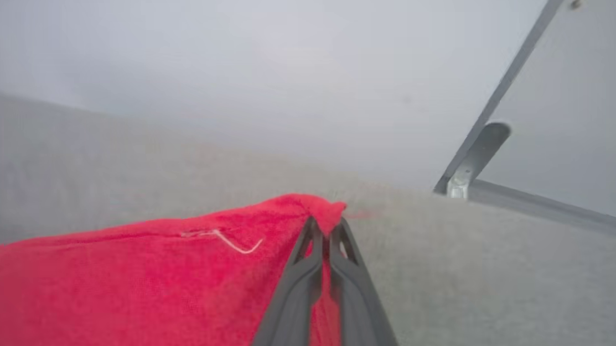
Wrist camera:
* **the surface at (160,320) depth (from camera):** 17.8cm
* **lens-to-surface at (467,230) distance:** 23.3cm
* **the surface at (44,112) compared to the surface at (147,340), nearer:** The surface at (147,340)
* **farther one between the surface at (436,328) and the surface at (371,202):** The surface at (371,202)
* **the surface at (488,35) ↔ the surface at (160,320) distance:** 39.4cm
